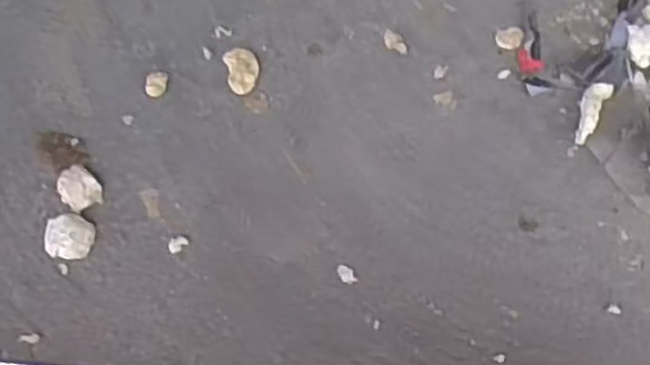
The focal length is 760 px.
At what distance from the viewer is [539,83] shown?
51.9cm

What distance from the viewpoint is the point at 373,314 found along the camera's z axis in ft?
1.546

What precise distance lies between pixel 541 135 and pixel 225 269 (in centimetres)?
22.6

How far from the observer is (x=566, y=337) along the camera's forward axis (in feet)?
1.563

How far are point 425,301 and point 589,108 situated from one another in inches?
6.68

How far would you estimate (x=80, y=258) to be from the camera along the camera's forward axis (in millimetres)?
467

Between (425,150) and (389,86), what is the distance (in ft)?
0.165

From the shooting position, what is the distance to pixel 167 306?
1.526 feet

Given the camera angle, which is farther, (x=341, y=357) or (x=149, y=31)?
(x=149, y=31)

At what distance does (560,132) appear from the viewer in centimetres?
51.1

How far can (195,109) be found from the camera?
498 mm

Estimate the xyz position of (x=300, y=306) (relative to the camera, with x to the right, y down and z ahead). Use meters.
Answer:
(-0.015, 0.077, 0.471)

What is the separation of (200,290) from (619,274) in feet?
0.870

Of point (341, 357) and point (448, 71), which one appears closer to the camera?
point (341, 357)

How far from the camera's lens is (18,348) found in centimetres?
44.8

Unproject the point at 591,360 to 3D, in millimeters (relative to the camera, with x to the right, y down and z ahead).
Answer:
(164, 110, 473)

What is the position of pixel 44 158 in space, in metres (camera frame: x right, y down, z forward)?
(-0.177, -0.015, 0.480)

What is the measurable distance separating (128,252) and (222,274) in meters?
0.059

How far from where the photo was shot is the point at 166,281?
469mm

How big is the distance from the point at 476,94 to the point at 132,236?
244mm
